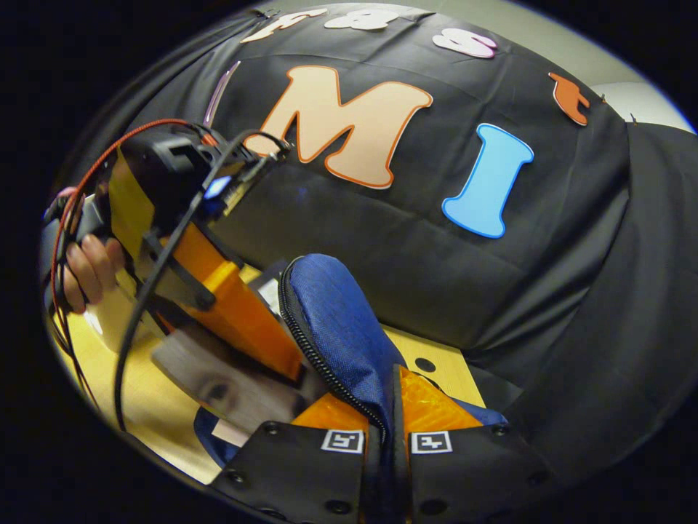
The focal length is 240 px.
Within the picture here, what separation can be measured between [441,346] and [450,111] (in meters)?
0.685

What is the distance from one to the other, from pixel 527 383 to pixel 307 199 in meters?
0.948

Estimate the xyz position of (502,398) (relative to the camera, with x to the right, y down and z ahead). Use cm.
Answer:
(49.8, 53.5, 53.6)

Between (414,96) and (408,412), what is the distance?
1.952 ft

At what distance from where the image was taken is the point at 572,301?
0.456m

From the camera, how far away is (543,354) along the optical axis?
0.506 meters

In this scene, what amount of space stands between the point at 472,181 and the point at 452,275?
25.4cm

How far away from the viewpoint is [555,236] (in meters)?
0.427

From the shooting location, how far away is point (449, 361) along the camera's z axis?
50.3cm

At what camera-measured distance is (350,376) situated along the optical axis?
99 mm

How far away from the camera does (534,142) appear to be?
14.75 inches

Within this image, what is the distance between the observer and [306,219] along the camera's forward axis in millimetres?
531

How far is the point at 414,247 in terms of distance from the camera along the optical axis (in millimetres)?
506

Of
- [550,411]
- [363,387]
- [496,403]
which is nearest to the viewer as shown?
[363,387]

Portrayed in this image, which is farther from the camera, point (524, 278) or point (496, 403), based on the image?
point (496, 403)

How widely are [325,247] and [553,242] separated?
59.0 cm

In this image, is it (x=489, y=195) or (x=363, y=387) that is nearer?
(x=363, y=387)

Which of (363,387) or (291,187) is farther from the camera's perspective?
(291,187)

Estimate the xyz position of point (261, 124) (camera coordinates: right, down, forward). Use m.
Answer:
(-0.239, -0.385, 0.462)

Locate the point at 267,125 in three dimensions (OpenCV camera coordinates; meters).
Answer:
(-0.220, -0.376, 0.459)

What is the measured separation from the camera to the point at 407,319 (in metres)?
0.565

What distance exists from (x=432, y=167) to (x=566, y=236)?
1.396 feet

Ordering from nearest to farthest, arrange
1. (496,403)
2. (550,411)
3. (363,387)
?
1. (363,387)
2. (550,411)
3. (496,403)
